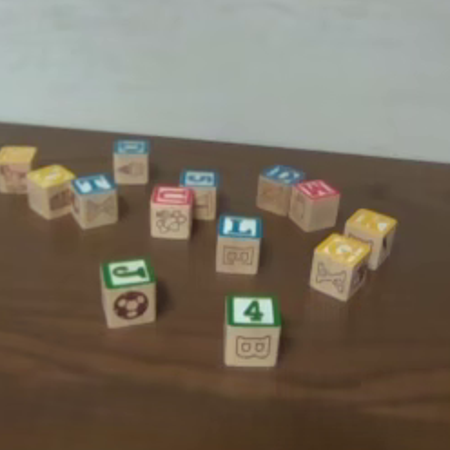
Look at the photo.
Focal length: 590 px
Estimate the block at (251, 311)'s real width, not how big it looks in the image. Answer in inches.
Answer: roughly 1.2 in
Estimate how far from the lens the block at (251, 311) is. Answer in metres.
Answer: roughly 0.339 m
